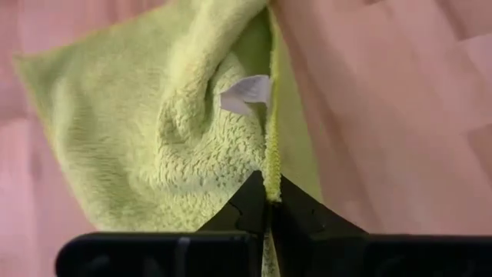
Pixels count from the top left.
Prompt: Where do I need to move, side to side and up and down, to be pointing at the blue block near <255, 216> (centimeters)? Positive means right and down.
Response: not found

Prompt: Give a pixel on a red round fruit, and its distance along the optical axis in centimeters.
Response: not visible

